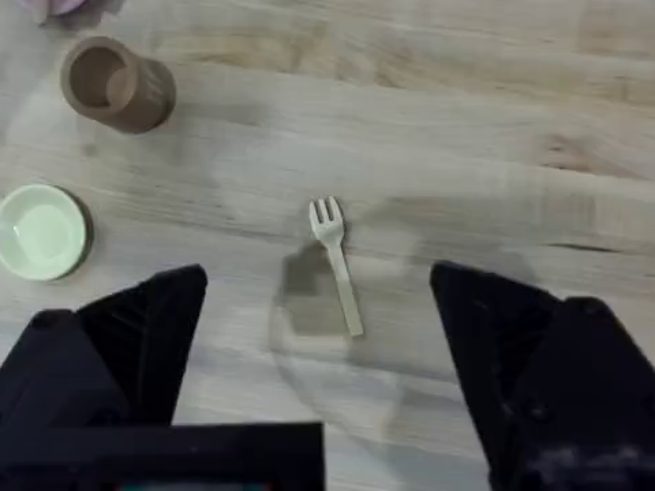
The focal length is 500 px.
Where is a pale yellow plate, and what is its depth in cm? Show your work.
Position in the image: (40, 225)
Endpoints: (39, 184), (39, 280)
Span in the image = 280 - 184 = 96 px
True span ≈ 7.9 cm
Depth = focal length × true span / span in the image = 500 × 7.9 / 96 = 41.1 cm
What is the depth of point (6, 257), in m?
0.41
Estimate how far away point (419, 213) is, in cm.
39.6
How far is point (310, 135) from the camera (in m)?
0.40
